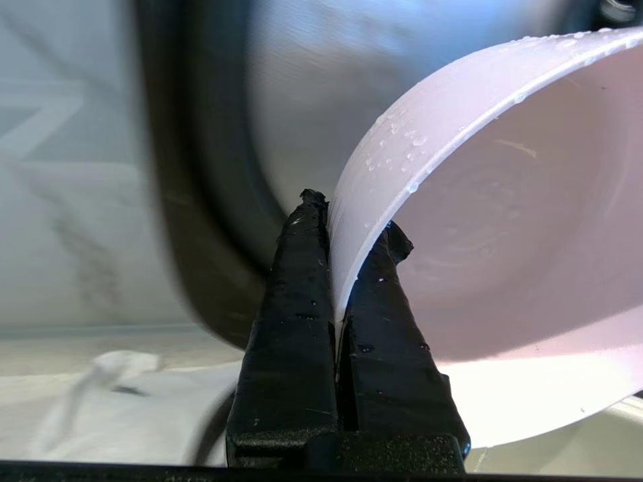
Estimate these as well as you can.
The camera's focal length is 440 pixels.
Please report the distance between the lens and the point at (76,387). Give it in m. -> 0.388 m or so.
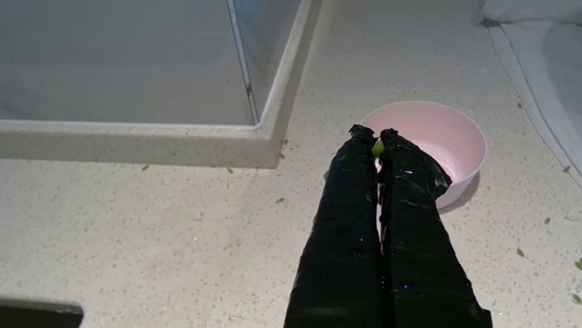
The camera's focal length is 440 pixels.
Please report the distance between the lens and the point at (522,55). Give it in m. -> 0.548 m or so.
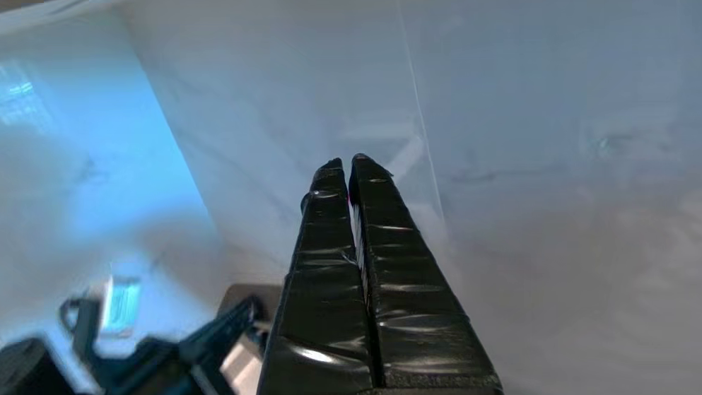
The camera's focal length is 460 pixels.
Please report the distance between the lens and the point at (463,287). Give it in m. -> 0.632 m or so.
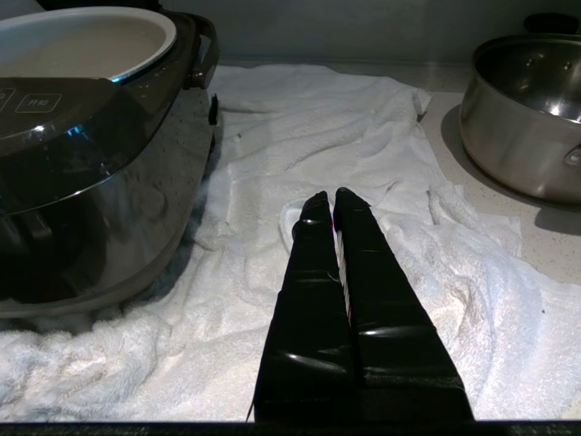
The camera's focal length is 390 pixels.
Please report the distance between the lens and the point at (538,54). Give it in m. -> 0.500 m or so.
